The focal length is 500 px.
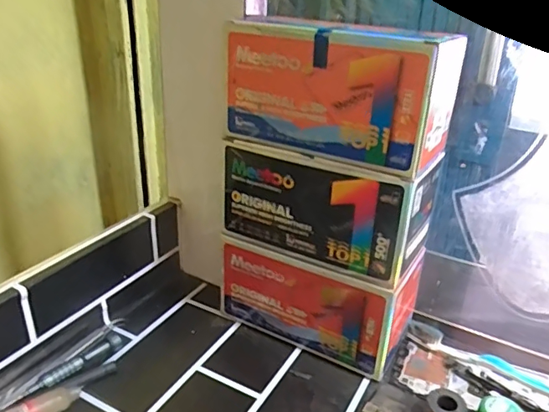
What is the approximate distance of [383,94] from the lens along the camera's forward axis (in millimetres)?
365

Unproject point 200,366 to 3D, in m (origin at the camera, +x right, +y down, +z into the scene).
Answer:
(-0.068, 0.147, 0.462)

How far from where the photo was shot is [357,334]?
44.5 centimetres

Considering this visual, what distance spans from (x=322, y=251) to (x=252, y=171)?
9.3cm

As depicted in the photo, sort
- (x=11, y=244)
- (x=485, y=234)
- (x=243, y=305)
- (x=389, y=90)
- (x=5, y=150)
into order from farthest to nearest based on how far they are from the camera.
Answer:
(x=11, y=244) → (x=5, y=150) → (x=243, y=305) → (x=485, y=234) → (x=389, y=90)

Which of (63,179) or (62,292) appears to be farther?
(63,179)

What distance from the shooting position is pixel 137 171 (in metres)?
0.92

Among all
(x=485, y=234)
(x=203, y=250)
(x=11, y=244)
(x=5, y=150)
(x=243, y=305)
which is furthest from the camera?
(x=11, y=244)

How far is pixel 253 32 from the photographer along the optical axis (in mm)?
404

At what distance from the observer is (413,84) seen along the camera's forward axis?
13.88 inches

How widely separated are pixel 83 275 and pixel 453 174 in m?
0.38

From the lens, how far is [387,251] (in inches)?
15.83

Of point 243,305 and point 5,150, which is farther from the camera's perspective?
point 5,150

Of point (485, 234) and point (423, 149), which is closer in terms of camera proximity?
point (423, 149)

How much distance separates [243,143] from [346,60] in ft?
0.39

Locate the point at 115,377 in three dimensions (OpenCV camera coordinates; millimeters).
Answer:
(-141, 153, 447)

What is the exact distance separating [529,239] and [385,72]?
8.23 inches

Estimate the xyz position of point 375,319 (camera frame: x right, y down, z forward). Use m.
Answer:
(0.086, 0.097, 0.430)

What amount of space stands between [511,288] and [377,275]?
146 mm

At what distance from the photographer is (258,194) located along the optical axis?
0.45 meters

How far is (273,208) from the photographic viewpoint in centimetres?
44.5

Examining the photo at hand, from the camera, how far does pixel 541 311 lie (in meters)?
0.46

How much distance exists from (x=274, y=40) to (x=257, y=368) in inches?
11.34
